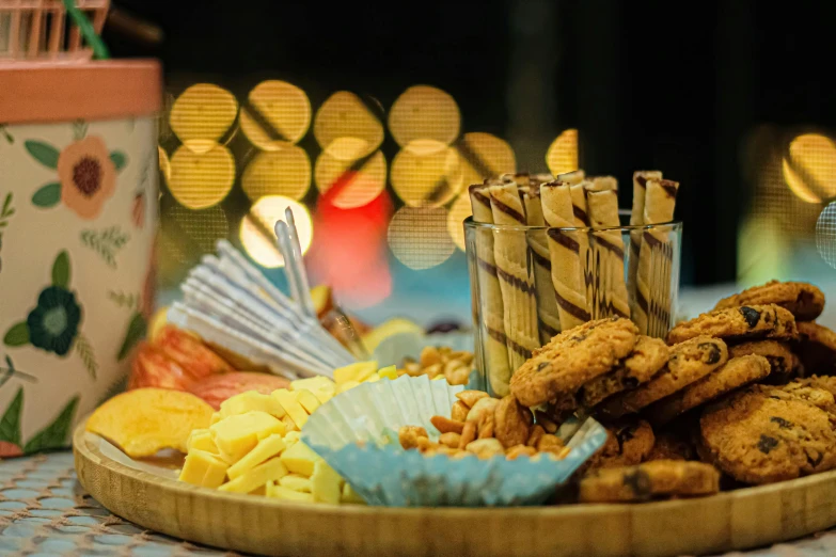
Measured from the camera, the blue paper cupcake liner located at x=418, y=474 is 0.460 m away.
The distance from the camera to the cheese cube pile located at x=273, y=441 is 0.513 m.
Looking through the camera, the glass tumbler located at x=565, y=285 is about 0.554 m away.
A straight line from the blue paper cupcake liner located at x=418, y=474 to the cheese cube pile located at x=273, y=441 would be 0.075 m long.
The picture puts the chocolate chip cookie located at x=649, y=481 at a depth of 0.462 m.
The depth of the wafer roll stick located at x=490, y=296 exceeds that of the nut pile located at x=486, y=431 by 0.077 m.
